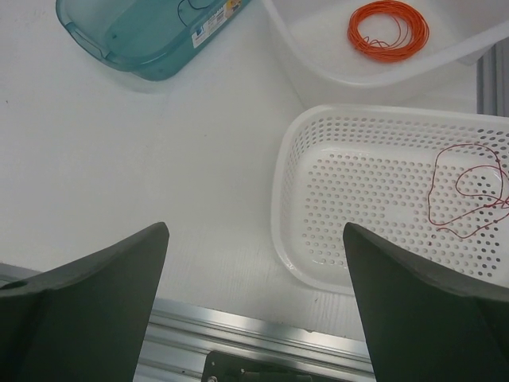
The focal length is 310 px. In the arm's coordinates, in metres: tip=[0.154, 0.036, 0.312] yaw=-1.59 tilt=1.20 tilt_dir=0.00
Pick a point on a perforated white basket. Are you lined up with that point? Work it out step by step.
Perforated white basket: pixel (355, 163)
Going straight down, the gripper lands at: (269, 273)
Gap right in the picture ~ 0.135 m
Gap up in the picture ~ 0.161 m
Picture right, in the arm's axes = (cos(yaw), sin(yaw)) = (cos(-1.59), sin(-1.59)) = (-0.019, -1.000)
Picture up, in the arm's axes = (-sin(yaw), cos(yaw)) = (1.000, -0.019)
Move = gap right * picture right + gap up * picture up = 0.135 * (-0.019, -1.000) + 0.161 * (1.000, -0.019) = (0.158, -0.138) m
New position = tip + move = (0.154, 0.036) + (0.158, -0.138) = (0.312, -0.102) m
Length of the move = sqrt(0.158**2 + (-0.138)**2) = 0.210 m
Lined up (within 0.02 m)? 0.210 >= 0.02, so no
